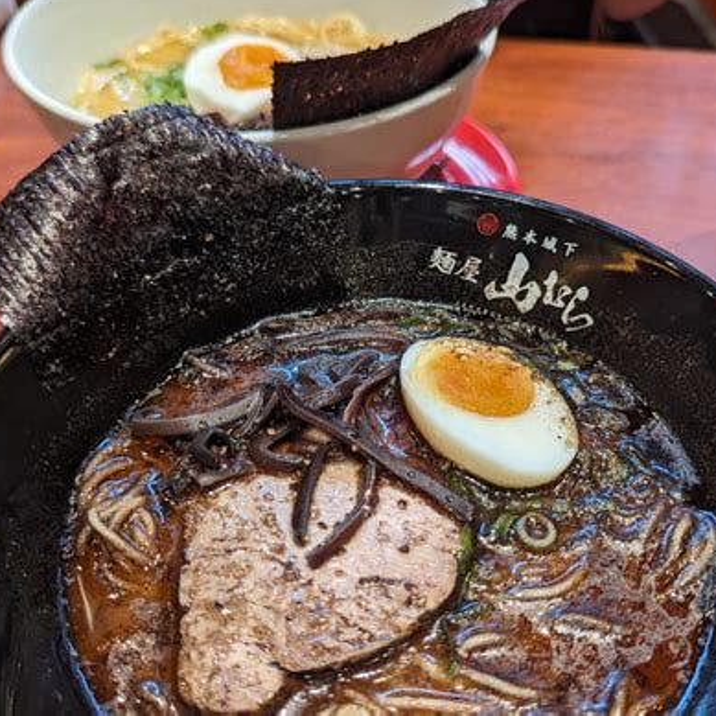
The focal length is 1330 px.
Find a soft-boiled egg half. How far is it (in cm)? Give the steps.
Pixel: (488, 411)
Endpoints: (404, 354), (567, 464)
Apparent size = √((567 - 404)² + (464 - 354)²) = 197 px
Physical size ≈ 5.5 cm
Distance = focal length × physical size / apparent size = 1330 × 5.5 / 197 = 37.1 cm
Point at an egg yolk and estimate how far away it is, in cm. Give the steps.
Pixel: (481, 380)
Endpoints: (424, 365), (532, 394)
Apparent size = √((532 - 424)² + (394 - 365)²) = 112 px
Physical size ≈ 3.2 cm
Distance = focal length × physical size / apparent size = 1330 × 3.2 / 112 = 38.0 cm
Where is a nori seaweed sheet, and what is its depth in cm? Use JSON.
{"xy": [151, 242], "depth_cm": 37.5}
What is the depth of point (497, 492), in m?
0.360
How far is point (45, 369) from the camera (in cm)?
35.5
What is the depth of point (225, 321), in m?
0.398
